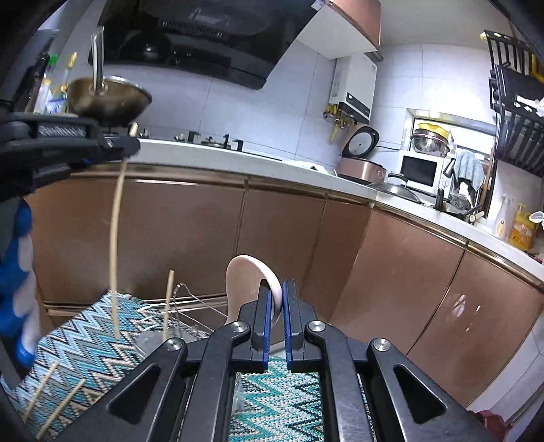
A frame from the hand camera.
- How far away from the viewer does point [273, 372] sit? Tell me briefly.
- 11.9in from the camera.
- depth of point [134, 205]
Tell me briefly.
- I'd say 13.7in.
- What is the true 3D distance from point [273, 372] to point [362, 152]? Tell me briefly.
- Close to 56.6in.
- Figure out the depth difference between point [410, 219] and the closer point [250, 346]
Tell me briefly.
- Looks like 24.6in.
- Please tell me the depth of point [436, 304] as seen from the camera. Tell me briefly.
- It's about 23.1in away.
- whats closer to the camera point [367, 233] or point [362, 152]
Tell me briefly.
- Going with point [367, 233].
